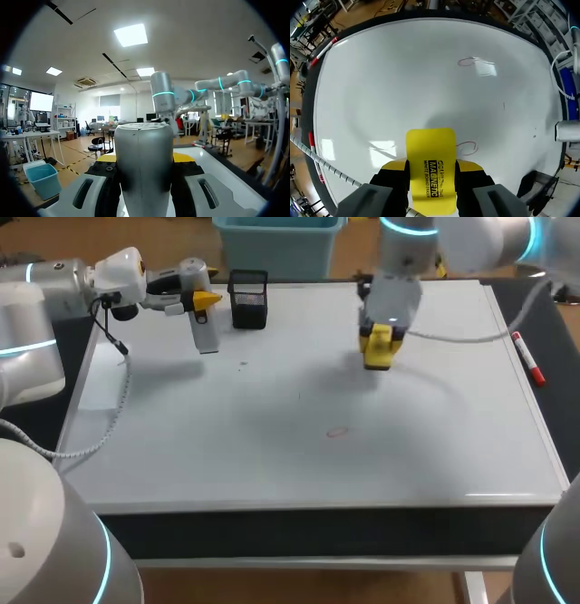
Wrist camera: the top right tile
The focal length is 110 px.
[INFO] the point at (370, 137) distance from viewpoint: 15.6 cm
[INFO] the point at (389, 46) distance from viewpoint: 18.7 cm
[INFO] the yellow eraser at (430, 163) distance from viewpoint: 9.0 cm
